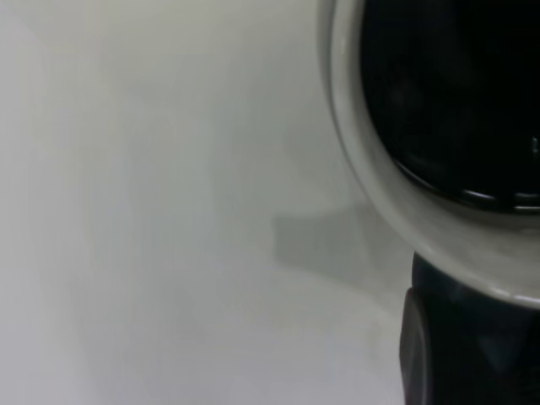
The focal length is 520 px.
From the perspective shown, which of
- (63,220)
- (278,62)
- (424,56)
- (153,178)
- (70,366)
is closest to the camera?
(424,56)

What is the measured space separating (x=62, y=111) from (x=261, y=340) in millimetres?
133

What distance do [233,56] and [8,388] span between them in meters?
0.229

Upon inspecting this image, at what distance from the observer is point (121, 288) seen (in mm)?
247

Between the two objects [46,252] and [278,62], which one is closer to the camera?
[278,62]

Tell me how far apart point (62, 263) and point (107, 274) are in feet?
0.080

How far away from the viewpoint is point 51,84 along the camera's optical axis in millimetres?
219

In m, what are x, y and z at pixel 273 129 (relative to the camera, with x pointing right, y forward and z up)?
(-0.001, 0.200, 0.031)

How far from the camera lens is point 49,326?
267mm

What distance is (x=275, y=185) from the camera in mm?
207

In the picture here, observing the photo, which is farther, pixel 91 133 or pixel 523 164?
pixel 91 133

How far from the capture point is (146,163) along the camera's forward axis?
0.220 metres

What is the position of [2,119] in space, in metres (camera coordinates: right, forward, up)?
(-0.121, 0.231, 0.040)

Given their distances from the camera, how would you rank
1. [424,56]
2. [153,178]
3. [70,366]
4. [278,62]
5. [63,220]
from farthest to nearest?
[70,366]
[63,220]
[153,178]
[278,62]
[424,56]

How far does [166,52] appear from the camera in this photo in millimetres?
201

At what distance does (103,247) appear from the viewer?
0.241 metres

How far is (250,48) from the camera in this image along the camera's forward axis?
0.192 meters

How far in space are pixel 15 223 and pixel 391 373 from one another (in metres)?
0.187

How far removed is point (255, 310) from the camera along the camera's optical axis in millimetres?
230

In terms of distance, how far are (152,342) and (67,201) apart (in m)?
0.079

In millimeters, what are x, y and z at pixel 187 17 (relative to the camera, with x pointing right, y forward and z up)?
(-33, 194, 71)

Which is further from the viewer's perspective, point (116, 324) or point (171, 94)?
point (116, 324)

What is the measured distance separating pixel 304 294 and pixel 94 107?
0.118m
